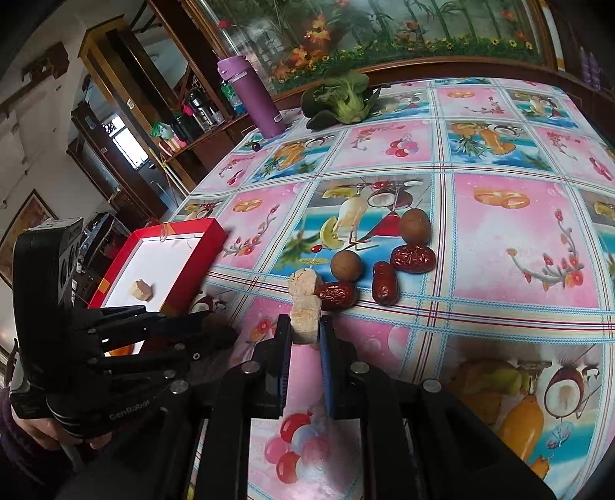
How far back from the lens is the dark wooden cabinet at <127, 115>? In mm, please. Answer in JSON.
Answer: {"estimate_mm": 1417}
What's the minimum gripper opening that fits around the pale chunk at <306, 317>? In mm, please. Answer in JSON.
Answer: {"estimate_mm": 15}
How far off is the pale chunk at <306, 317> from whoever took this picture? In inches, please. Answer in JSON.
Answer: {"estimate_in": 4.7}
